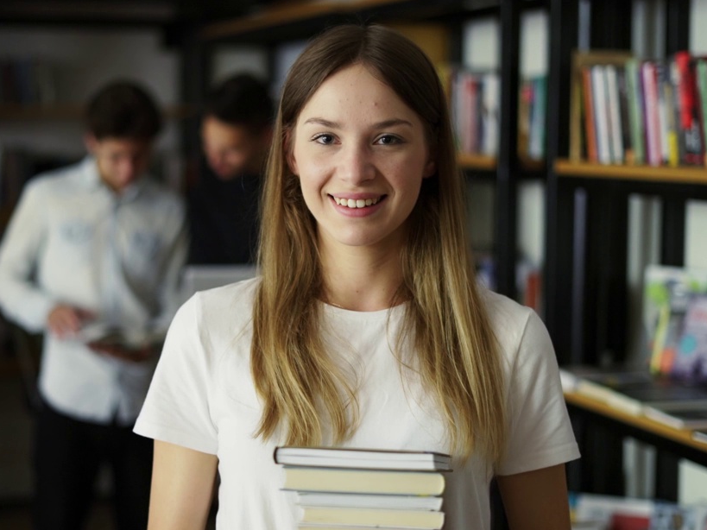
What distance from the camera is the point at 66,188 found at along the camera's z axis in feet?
10.9

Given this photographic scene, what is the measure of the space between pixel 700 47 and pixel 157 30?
331 centimetres

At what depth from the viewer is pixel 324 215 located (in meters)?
1.46

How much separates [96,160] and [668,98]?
5.32 feet

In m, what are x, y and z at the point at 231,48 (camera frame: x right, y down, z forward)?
(-0.58, -1.03, 5.50)

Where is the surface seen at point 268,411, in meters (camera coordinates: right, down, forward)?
(-0.10, 0.18, 1.43)

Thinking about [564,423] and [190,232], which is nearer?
[564,423]

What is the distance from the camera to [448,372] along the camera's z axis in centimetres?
145

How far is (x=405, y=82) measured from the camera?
1.45 metres

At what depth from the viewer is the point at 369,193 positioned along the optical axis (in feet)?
4.70

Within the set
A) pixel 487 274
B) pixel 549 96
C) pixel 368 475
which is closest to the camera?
pixel 368 475

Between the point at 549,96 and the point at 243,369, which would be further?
the point at 549,96

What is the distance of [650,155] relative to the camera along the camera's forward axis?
2.65m

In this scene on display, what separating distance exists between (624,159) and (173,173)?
9.69 ft

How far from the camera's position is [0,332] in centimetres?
517

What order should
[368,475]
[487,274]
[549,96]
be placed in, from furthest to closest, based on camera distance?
[487,274], [549,96], [368,475]

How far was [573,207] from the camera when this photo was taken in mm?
2941

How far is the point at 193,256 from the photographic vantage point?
10.1 feet

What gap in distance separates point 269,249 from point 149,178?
76.3 inches

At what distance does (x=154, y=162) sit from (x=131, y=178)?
2.04m

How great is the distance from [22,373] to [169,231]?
2039mm

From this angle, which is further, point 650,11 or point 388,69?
point 650,11

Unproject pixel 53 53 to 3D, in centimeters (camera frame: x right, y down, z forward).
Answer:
(-143, -100, 546)
